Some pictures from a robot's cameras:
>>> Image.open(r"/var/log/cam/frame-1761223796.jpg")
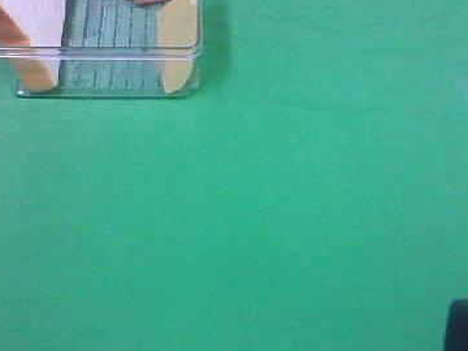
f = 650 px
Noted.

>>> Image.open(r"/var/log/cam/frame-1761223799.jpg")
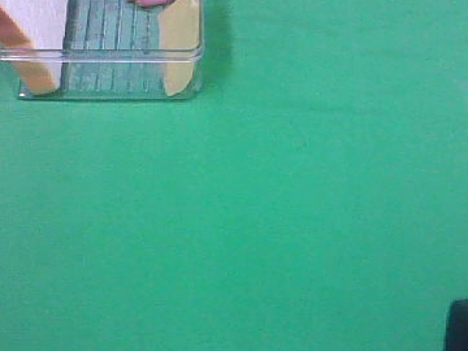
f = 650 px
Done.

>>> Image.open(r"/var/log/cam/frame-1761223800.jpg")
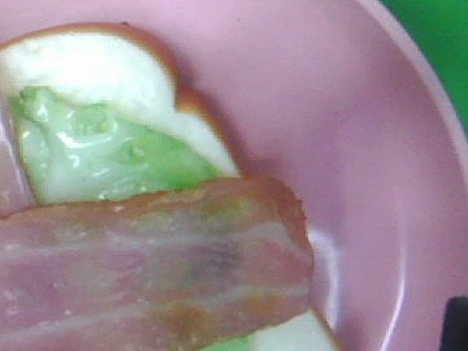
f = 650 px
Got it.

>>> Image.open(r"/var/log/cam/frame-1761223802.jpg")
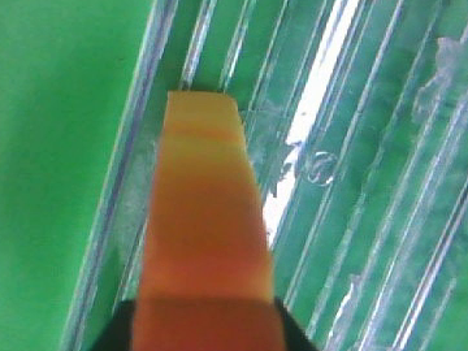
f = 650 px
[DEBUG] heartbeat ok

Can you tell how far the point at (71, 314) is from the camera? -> Around 20.7 centimetres
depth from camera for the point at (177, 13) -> Around 18.2 centimetres
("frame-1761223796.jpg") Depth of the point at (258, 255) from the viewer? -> Around 36.5 centimetres
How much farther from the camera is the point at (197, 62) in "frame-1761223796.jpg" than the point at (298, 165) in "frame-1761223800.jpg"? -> 22.5 centimetres
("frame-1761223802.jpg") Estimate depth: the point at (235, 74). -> Around 19.1 centimetres
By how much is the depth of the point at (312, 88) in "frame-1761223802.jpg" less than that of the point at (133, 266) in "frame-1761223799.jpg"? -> 15.9 centimetres
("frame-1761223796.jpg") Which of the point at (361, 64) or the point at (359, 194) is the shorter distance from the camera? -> The point at (359, 194)
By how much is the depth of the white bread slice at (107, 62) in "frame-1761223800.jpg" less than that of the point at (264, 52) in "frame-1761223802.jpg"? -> 2.7 centimetres
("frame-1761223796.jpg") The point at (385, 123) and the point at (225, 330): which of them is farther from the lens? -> The point at (385, 123)
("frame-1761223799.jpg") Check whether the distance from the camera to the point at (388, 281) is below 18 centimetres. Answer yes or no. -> No
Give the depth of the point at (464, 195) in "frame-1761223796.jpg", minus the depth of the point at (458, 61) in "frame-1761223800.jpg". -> 20.2 centimetres
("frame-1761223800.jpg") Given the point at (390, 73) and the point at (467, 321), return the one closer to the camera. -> The point at (467, 321)
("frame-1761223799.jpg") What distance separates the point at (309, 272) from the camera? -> Around 36.2 centimetres
